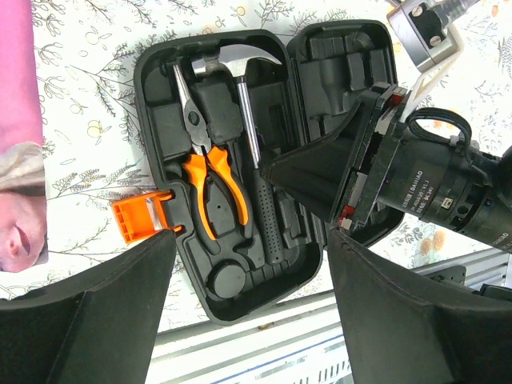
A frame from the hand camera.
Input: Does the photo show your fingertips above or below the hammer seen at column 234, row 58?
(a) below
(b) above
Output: a
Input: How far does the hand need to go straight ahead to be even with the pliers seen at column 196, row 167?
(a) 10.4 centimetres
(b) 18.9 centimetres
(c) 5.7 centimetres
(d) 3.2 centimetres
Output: a
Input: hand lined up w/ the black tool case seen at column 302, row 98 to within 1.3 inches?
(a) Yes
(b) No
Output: b
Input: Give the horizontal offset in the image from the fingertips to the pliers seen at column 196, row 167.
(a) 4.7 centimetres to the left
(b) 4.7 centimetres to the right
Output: a
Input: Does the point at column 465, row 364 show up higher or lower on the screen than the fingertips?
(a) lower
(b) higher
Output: a
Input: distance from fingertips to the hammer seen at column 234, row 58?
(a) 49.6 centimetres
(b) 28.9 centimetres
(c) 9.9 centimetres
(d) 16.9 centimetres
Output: d
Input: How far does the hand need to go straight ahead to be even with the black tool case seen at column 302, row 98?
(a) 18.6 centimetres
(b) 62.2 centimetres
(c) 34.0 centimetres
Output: a
